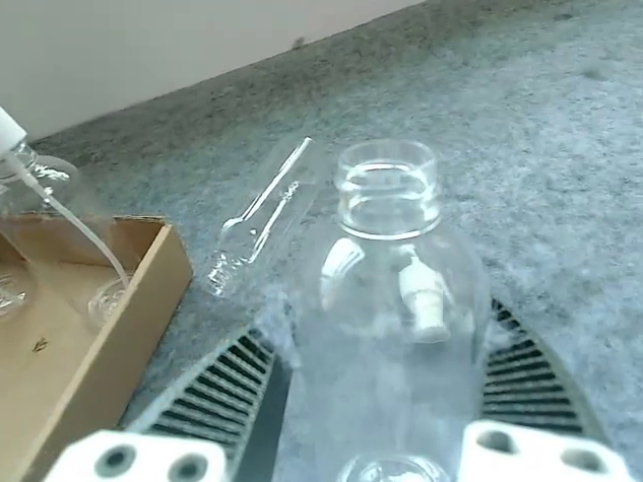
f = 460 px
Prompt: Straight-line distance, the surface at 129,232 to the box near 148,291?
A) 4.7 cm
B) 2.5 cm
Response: A

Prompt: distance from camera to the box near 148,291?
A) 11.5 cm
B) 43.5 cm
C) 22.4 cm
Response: C

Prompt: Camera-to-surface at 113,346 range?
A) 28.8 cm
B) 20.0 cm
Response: B

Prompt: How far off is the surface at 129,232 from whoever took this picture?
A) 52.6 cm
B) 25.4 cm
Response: B

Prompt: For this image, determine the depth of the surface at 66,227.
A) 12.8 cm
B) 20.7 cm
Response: B

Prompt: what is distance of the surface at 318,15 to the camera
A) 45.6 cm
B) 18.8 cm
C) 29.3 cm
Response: A

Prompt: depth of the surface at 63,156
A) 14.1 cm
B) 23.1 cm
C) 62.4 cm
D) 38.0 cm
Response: D

